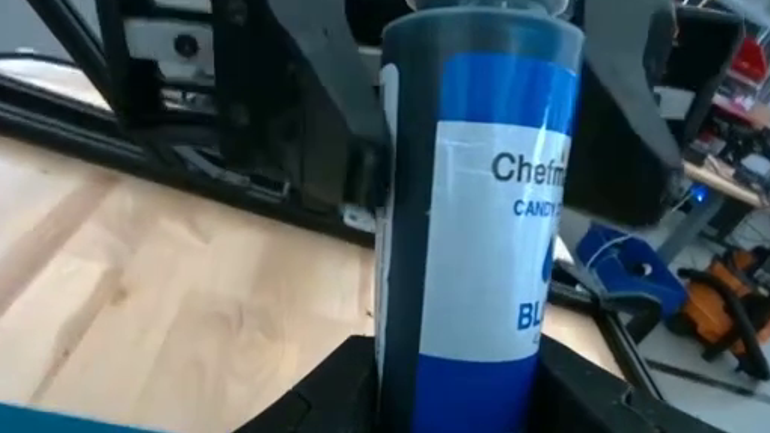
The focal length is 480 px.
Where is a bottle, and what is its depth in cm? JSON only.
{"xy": [479, 52], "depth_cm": 7.0}
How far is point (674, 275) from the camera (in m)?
2.75
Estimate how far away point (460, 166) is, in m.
0.07
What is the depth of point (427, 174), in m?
0.08
